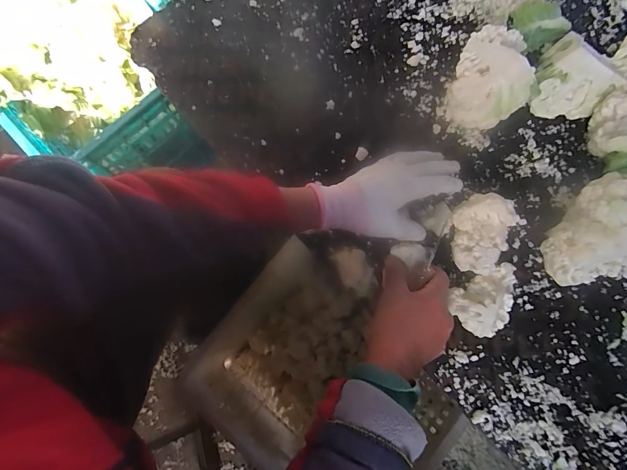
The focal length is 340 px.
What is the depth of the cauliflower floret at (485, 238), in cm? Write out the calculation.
Edges: (485, 193), (485, 274)
Actual size: about 9.5 cm
Size in the image = 274 - 193 = 81 px
Distance from the camera = focal length * actual size / size in the image = 340 * 9.5 / 81 = 39.9 cm
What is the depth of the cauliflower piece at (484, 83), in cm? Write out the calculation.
Edges: (488, 24), (488, 129)
Actual size: about 13.2 cm
Size in the image = 129 - 24 = 105 px
Distance from the camera = focal length * actual size / size in the image = 340 * 13.2 / 105 = 42.7 cm
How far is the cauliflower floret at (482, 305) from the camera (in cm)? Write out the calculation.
Edges: (492, 270), (492, 337)
Actual size: about 7.8 cm
Size in the image = 337 - 270 = 67 px
Distance from the camera = focal length * actual size / size in the image = 340 * 7.8 / 67 = 39.6 cm
